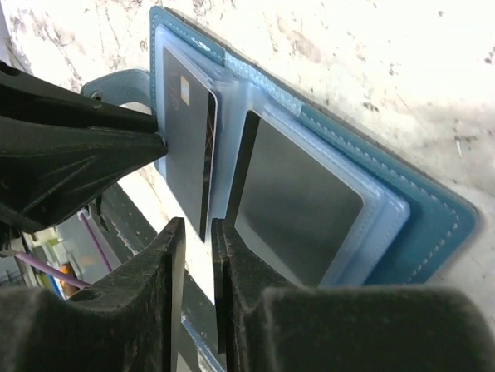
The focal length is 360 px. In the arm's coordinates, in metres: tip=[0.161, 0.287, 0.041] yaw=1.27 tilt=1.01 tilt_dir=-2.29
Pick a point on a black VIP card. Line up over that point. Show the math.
Black VIP card: pixel (295, 208)
Where the gripper would land: (236, 208)
Gap right in the image ≈ 0.032 m
Gap up in the image ≈ 0.017 m
Image right, in the arm's axes = (cos(yaw), sin(yaw)) = (cos(1.27), sin(1.27)) = (0.296, 0.955)
Image up, in the arm's axes = (-sin(yaw), cos(yaw)) = (-0.955, 0.296)
Move = gap right × image right + gap up × image up = 0.032 × (0.296, 0.955) + 0.017 × (-0.955, 0.296) = (-0.007, 0.036) m
Goal = tip + move = (0.161, 0.287) + (-0.007, 0.036) = (0.154, 0.323) m
Length of the move = √((-0.007)² + 0.036²) = 0.037 m
Lined up to begin with (within 0.02 m)? 0.037 ≥ 0.02, so no
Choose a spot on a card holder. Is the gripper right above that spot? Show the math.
Card holder: pixel (439, 215)
Where the gripper would land: (236, 208)
Gap right in the image ≈ 0.074 m
Gap up in the image ≈ 0.036 m
Image right, in the arm's axes = (cos(yaw), sin(yaw)) = (cos(1.27), sin(1.27)) = (0.296, 0.955)
Image up, in the arm's axes = (-sin(yaw), cos(yaw)) = (-0.955, 0.296)
Move = gap right × image right + gap up × image up = 0.074 × (0.296, 0.955) + 0.036 × (-0.955, 0.296) = (-0.012, 0.081) m
Goal = tip + move = (0.161, 0.287) + (-0.012, 0.081) = (0.149, 0.368) m
Length of the move = √((-0.012)² + 0.081²) = 0.082 m
Lined up (within 0.02 m)? 0.082 ≥ 0.02, so no
